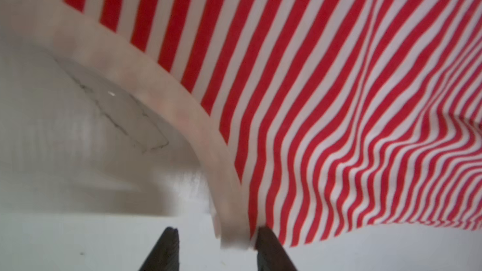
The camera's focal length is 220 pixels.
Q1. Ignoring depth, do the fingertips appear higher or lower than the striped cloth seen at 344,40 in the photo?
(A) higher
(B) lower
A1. (B)

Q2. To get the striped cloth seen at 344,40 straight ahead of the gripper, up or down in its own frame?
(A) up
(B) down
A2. (A)

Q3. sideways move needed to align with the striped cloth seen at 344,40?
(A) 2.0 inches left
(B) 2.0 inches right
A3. (B)

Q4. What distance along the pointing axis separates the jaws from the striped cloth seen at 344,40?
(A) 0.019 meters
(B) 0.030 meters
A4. (B)

